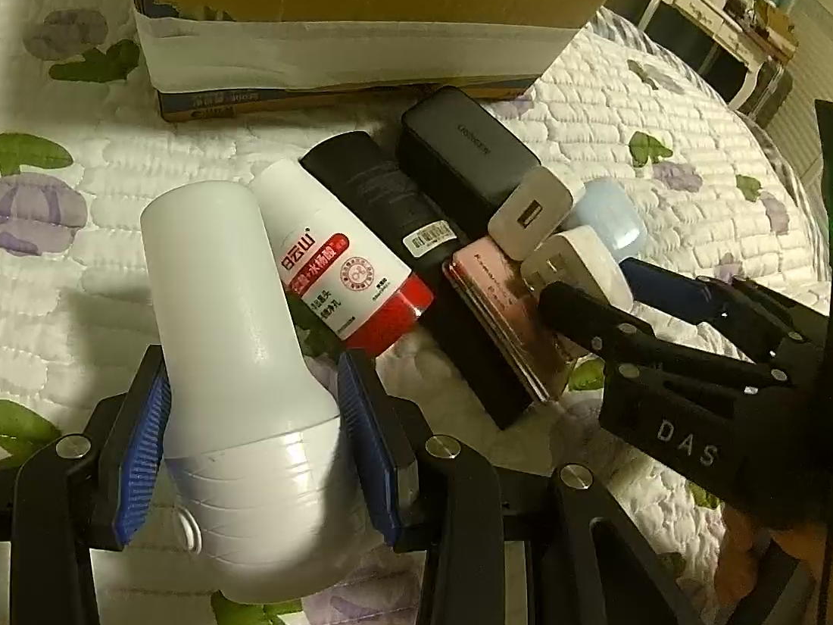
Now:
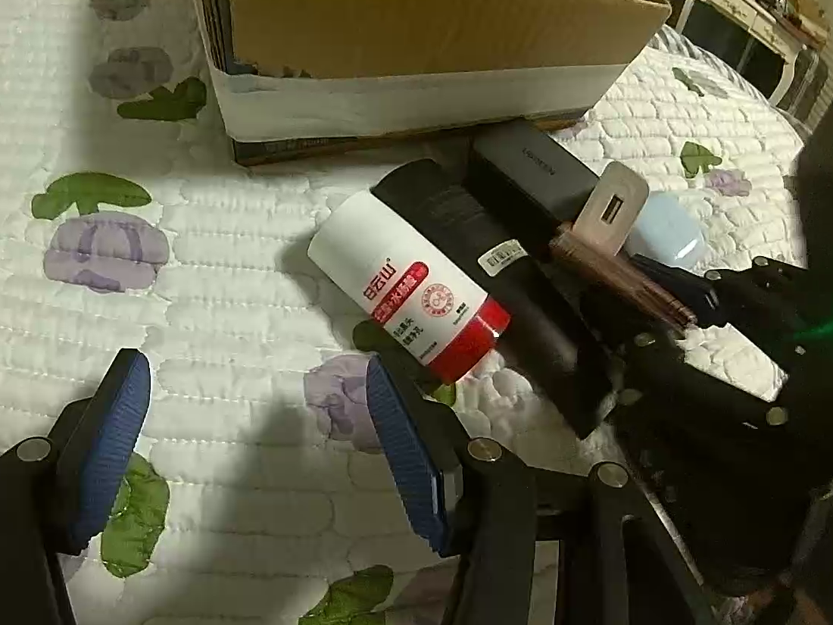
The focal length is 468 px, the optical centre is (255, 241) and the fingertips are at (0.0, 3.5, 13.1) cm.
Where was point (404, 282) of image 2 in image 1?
[323, 254]
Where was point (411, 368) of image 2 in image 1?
[330, 343]
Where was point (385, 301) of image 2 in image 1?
[303, 273]
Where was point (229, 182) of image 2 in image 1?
[153, 145]
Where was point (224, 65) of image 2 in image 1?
[145, 8]
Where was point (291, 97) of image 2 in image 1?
[214, 43]
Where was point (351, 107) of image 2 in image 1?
[277, 55]
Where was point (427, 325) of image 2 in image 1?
[345, 299]
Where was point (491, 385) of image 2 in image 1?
[412, 365]
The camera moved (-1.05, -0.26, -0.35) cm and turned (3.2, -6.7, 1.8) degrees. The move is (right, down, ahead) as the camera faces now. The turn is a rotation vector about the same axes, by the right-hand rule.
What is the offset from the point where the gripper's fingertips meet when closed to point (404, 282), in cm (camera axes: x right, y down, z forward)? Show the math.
Match in image 1: (323, 254)
Lens distortion: too large to triangulate
Estimated depth ≈ 15.3 cm
Right of the camera ≈ 5.1 cm
Down from the camera ≈ 1.4 cm
From the fingertips = (right, down, depth) - fingertips = (5.1, 1.4, 15.3) - (0.0, 3.5, 13.1) = (5.1, -2.1, 2.2) cm
Between the fingers? no
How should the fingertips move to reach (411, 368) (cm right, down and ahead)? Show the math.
Match in image 1: (330, 343)
Lens distortion: too large to triangulate
Estimated depth ≈ 16.1 cm
Right of the camera ≈ 5.7 cm
Down from the camera ≈ 4.7 cm
From the fingertips = (right, down, depth) - fingertips = (5.7, 4.7, 16.1) - (0.0, 3.5, 13.1) = (5.7, 1.2, 3.0) cm
Between the fingers? no
